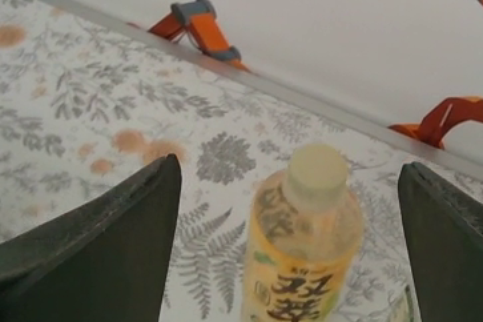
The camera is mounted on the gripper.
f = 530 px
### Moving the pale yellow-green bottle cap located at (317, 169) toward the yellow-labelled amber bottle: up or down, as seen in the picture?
Down.

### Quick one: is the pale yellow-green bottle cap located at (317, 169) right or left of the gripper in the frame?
Right.

